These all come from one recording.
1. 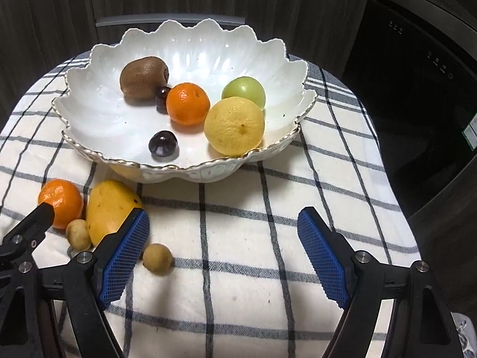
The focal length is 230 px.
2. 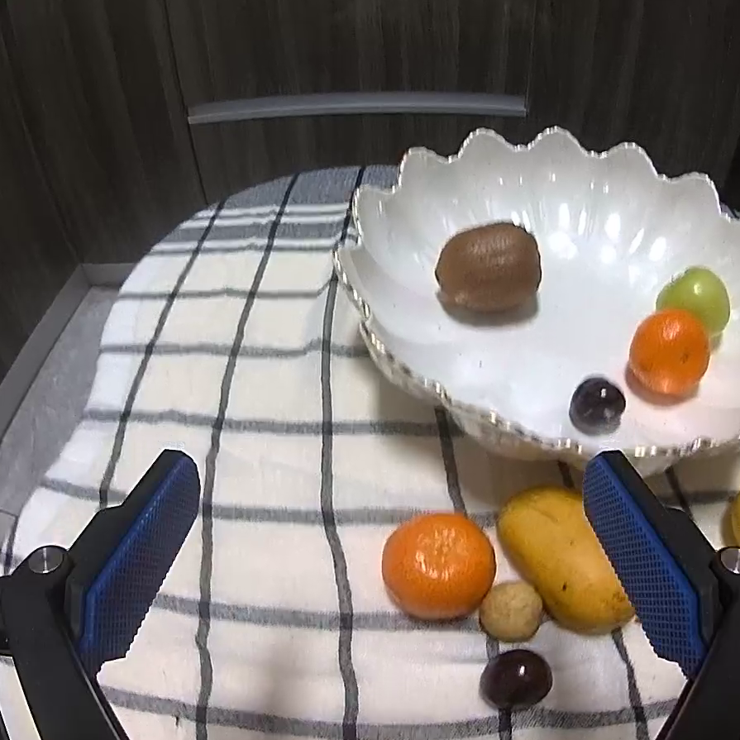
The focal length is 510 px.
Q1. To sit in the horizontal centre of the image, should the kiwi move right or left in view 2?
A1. left

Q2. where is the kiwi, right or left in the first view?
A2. left

